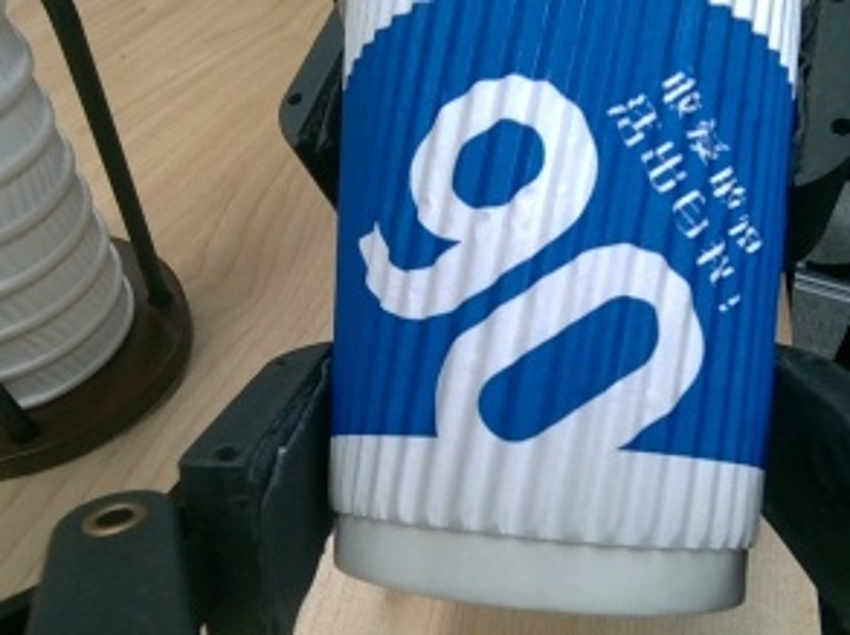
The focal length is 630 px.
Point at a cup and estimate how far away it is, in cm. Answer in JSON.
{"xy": [561, 210], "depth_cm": 6.6}
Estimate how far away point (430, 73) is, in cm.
6.9
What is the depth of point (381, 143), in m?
0.072
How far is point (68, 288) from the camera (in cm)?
18.7
